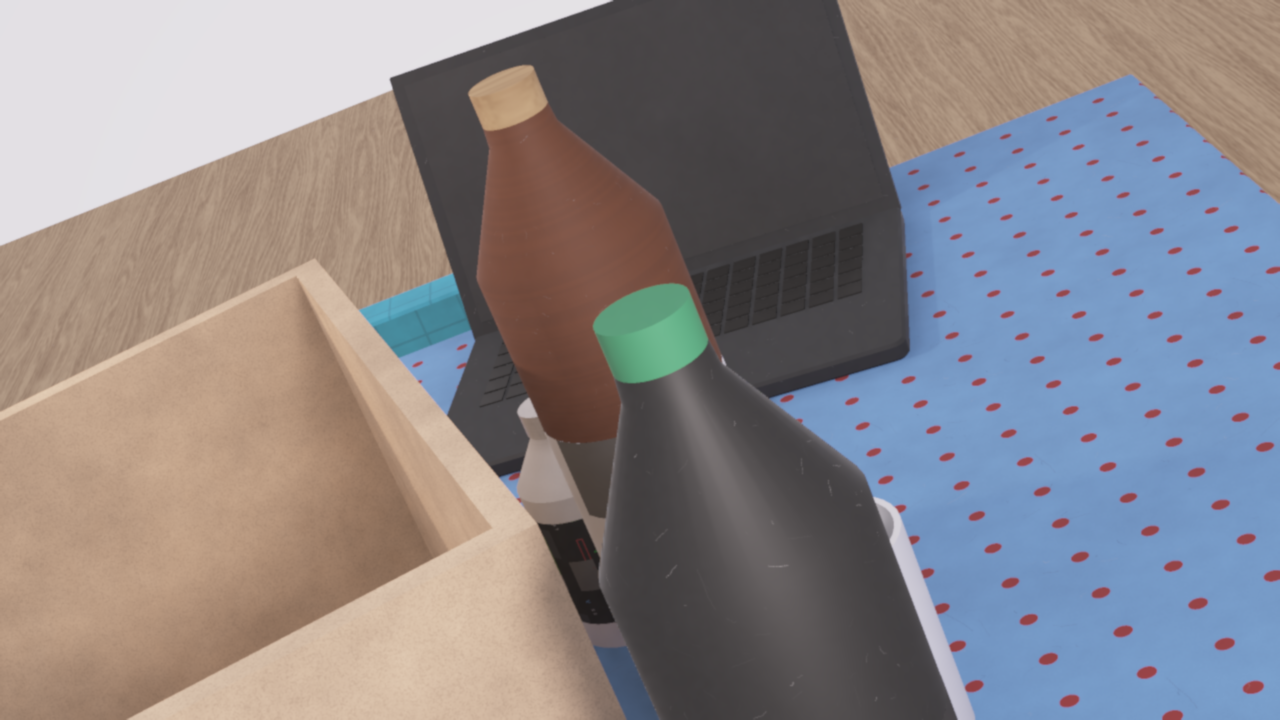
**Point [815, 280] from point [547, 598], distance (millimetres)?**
657

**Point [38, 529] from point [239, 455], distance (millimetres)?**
106

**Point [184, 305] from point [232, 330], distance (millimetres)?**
3350

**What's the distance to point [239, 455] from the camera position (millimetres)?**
1088

